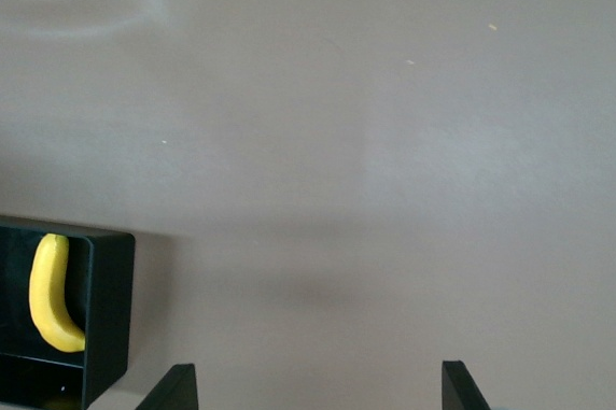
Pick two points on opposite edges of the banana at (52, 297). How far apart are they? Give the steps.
True span ~ 17.0 cm
Opposite edges: (42, 238), (62, 351)
Apparent span = sqrt((62 - 42)**2 + (351 - 238)**2) = 115 px
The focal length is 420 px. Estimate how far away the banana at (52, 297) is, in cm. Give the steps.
Depth = focal length * true span / apparent span = 420 * 17.0 / 115 = 62.1 cm
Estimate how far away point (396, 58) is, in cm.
55.0
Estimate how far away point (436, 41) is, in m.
0.542
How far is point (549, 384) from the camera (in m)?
0.556
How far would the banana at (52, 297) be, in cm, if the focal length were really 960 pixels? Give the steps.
Depth = focal length * true span / apparent span = 960 * 17.0 / 115 = 141.9 cm
